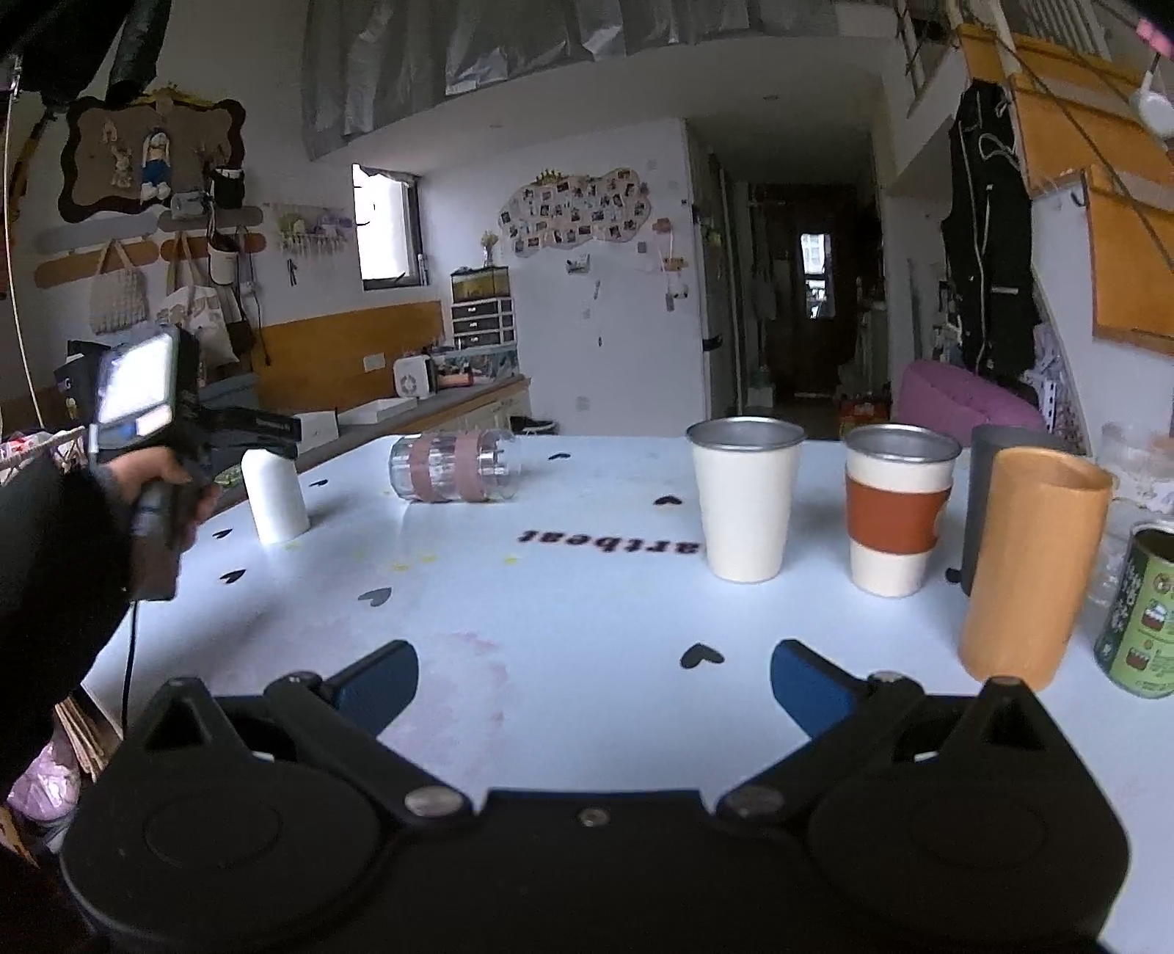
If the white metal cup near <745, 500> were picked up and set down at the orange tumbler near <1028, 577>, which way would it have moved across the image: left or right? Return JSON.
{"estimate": "right"}
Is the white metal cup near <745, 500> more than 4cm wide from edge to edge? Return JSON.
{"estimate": true}
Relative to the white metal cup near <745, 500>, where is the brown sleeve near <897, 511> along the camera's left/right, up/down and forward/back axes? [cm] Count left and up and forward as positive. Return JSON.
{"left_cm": -8.8, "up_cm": -0.7, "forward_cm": -4.5}
